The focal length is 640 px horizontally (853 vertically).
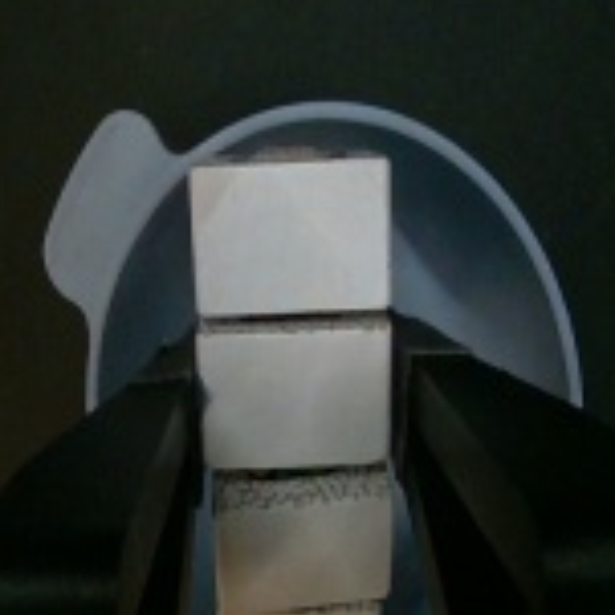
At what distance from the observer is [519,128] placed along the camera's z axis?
199 millimetres

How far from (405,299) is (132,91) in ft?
0.33

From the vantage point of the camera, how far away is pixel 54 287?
8.37 inches

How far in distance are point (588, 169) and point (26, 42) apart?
7.11 inches

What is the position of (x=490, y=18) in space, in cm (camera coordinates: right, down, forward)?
(5.5, -6.5, 19.4)

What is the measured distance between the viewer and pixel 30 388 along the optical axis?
218 millimetres

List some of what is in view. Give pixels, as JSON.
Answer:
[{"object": "white sushi roll", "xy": [287, 364]}, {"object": "light-blue bowl", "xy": [124, 226]}]

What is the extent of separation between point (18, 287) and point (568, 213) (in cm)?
18.0

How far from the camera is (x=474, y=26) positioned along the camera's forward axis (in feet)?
0.64

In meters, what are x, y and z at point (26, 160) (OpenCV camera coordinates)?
(-0.094, -0.037, 0.206)

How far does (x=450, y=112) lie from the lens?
199 millimetres

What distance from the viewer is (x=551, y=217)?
0.664 feet

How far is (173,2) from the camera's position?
19.7 cm

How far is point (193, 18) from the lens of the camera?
197 mm

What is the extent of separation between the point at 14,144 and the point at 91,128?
0.091ft
